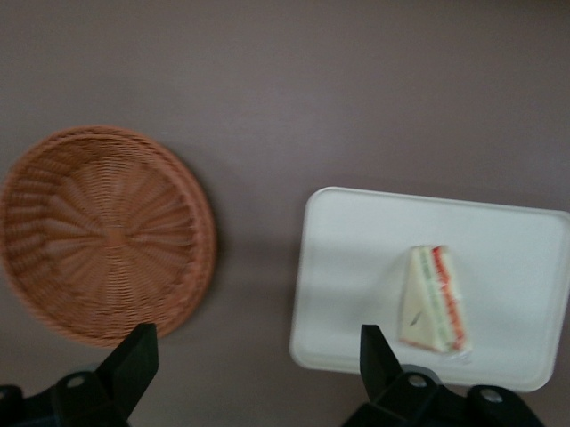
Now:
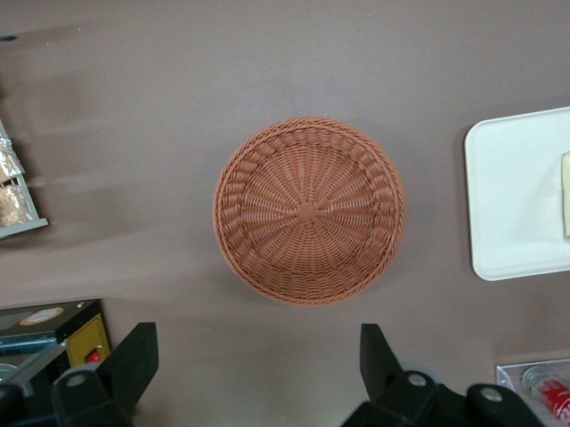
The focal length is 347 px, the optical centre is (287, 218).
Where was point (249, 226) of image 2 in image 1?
[51, 234]
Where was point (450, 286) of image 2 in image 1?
[264, 361]
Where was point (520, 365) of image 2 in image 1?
out of view
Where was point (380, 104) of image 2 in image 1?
[227, 139]
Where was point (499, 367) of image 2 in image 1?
out of view
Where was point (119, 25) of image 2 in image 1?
out of view
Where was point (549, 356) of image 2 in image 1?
out of view
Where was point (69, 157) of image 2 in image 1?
out of view
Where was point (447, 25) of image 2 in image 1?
[315, 74]
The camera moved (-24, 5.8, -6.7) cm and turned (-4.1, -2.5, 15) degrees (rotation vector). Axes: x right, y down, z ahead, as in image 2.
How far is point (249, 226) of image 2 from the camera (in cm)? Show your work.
In image 1: (51, 234)
Lens distortion: small
Corrected for the turn = (51, 234) rotated by (4.1, 2.5, -15) degrees = (82, 266)
Disparity in x = 82 - 249 = -167 px
Pixels from centre = 82 - 287 = -205 px
Depth = (focal length · move right - pixels from centre · move ahead) / disparity = (347 · (-24) - (-205) · (-6.7)) / (-167) = (-8328 - 1373.5) / (-167) = -9701.5 / (-167) = 58.1 cm
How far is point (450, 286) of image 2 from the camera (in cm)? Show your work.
In image 1: (264, 361)
Lens distortion: small
Corrected for the turn = (264, 361) rotated by (4.1, 2.5, -15) degrees = (313, 332)
Disparity in x = 313 - 450 = -137 px
Pixels from centre = 313 - 287 = 26 px
Depth = (focal length · move right - pixels from centre · move ahead) / disparity = (347 · (-24) - 26 · (-6.7)) / (-137) = (-8328 - (-174.2)) / (-137) = -8153.8 / (-137) = 59.5 cm
